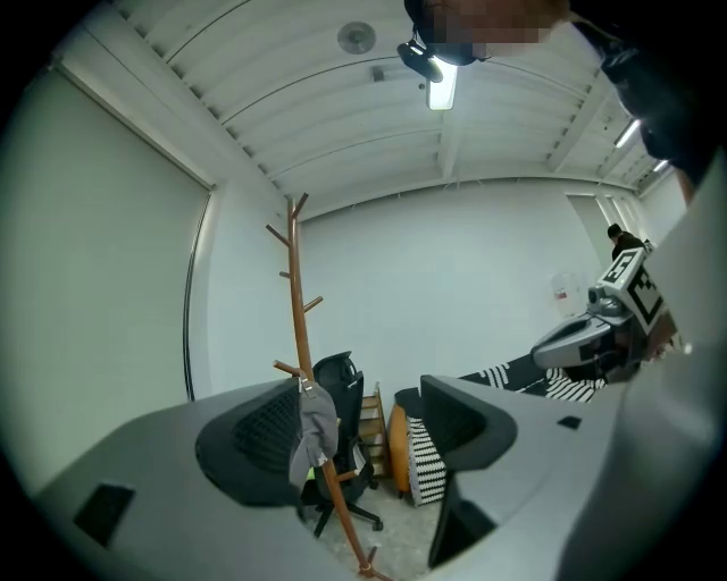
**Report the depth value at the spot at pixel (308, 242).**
around 2.06 metres

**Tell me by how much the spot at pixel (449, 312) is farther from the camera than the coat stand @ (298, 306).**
around 1.11 metres

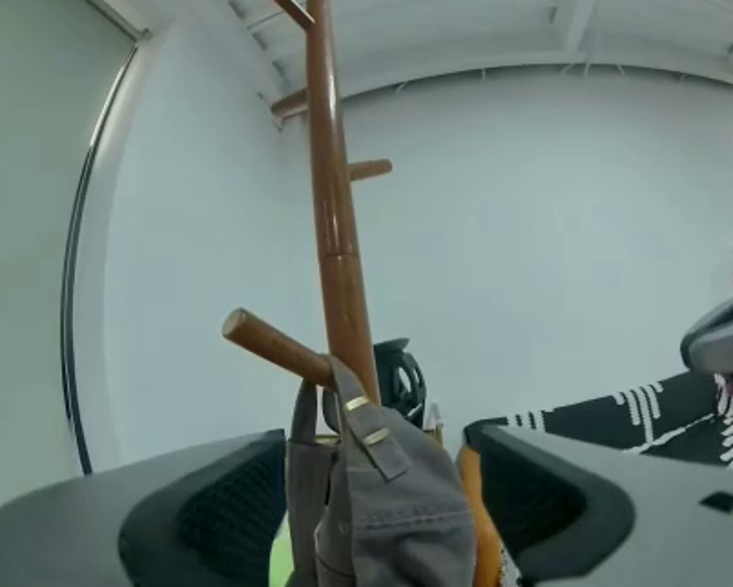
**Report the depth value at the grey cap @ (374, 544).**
around 0.13 metres

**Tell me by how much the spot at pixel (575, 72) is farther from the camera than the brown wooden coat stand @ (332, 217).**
around 1.10 metres

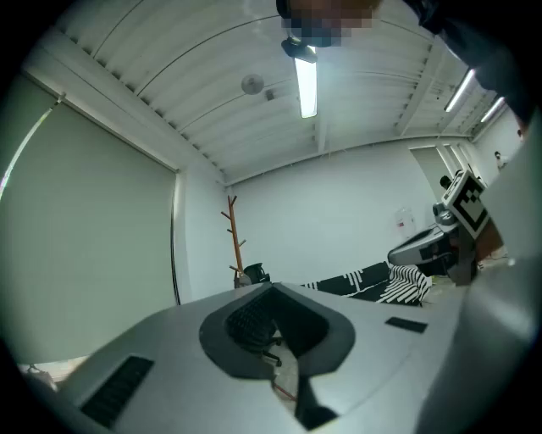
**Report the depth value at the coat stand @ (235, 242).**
around 0.92 metres

